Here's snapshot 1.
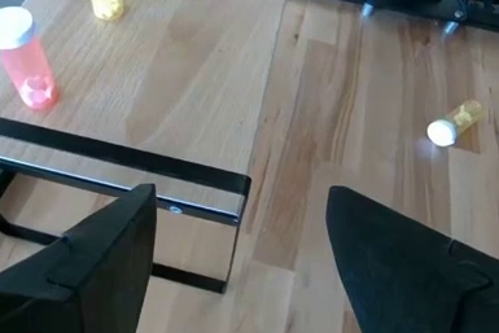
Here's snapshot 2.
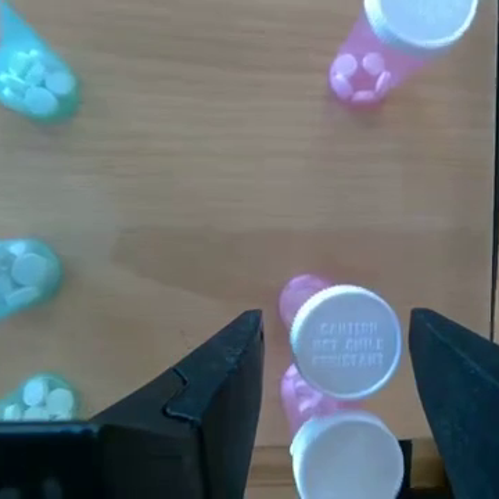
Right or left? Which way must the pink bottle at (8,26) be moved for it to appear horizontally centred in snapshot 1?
right
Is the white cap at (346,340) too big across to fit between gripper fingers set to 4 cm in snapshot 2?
No.
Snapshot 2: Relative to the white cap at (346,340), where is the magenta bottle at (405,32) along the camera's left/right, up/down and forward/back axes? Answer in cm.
right 1.4, then up 7.2, then back 0.2
